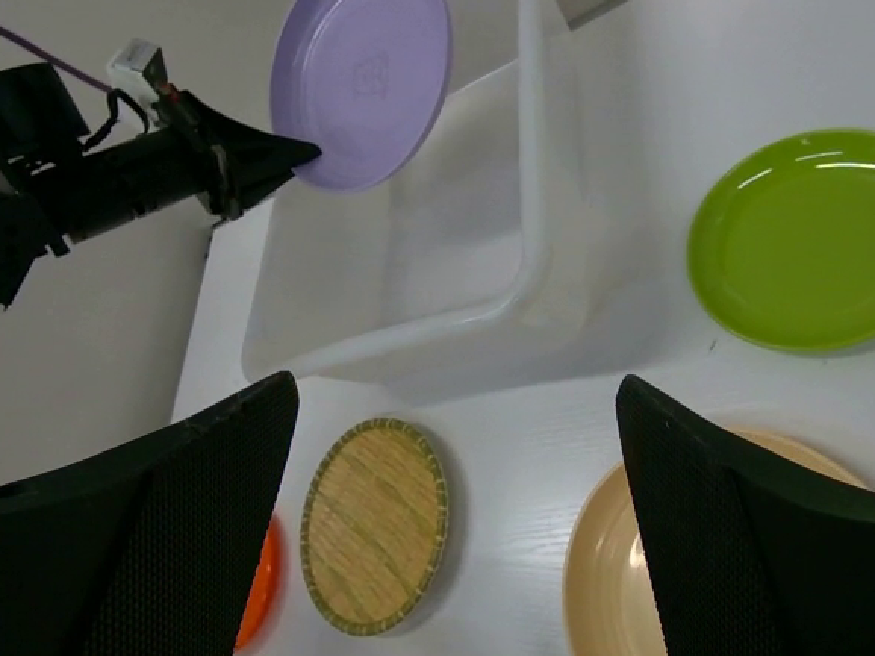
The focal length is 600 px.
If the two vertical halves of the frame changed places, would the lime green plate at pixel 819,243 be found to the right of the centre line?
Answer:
No
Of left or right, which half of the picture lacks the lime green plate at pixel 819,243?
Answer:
Left
